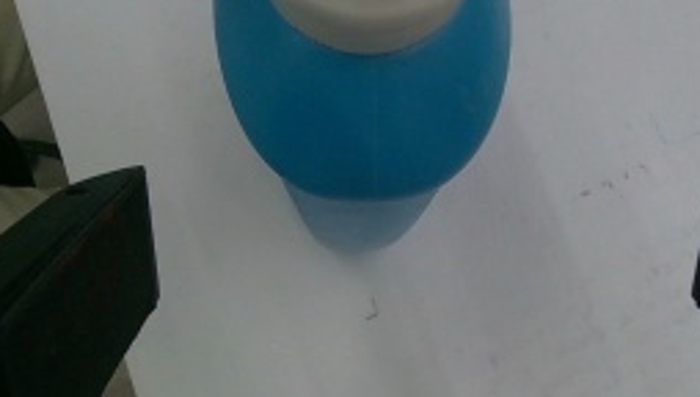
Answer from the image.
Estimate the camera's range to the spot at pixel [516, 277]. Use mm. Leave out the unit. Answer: 256
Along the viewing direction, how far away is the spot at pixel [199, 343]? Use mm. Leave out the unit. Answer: 251
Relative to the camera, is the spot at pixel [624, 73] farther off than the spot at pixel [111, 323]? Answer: yes
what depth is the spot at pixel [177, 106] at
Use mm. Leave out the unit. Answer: 264
